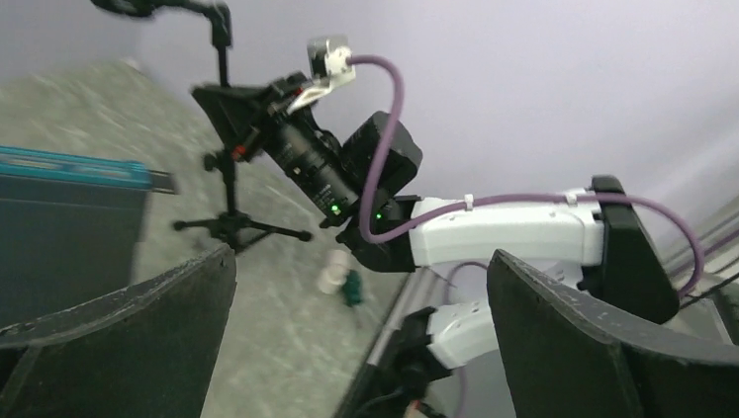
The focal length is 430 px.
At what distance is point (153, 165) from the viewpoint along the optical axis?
706 mm

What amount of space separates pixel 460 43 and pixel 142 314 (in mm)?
645

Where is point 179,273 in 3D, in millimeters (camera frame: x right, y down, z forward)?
(-50, 17, 113)

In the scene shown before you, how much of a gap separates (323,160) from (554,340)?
0.36m

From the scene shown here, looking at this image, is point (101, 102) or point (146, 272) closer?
point (146, 272)

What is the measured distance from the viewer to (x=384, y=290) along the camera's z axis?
30.32 inches

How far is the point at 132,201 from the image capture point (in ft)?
1.00

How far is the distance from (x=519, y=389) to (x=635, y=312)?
344 mm

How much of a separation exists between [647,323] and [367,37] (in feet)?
2.23

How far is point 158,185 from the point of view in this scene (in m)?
0.31

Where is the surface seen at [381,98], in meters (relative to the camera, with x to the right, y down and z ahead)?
(0.021, -0.189, 0.729)

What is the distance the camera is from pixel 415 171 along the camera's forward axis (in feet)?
1.34

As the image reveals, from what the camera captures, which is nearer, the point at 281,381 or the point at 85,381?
the point at 85,381

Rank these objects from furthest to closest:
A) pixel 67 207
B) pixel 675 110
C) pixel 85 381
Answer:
pixel 675 110 > pixel 67 207 > pixel 85 381

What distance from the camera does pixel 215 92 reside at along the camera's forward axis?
0.45m

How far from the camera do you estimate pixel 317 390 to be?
0.58 m

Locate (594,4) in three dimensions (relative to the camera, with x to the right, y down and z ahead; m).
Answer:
(0.304, -0.277, 0.563)

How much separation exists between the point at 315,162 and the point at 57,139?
0.47m

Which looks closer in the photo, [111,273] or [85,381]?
[85,381]

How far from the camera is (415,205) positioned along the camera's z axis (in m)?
0.46

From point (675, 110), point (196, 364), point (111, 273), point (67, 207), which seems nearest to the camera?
point (196, 364)

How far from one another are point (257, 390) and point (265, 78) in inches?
21.15

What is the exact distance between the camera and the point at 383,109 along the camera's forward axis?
73.5cm
